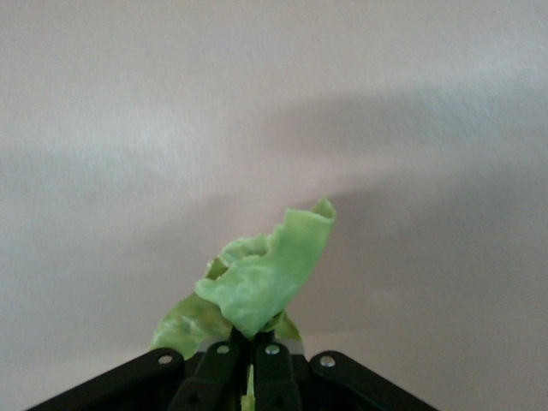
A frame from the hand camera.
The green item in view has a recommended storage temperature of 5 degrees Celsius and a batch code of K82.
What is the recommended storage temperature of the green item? The recommended storage temperature of the green item is 5 degrees Celsius.
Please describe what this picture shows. The picture shows a black gripper holding a crumpled piece of green lettuce in front of a plain, brushed metallic-looking surface.
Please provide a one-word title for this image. Lettuce
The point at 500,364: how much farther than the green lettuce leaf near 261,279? 9.9 cm.
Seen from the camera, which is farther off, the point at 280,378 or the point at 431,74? The point at 431,74.
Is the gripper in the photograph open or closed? Closed on a green item
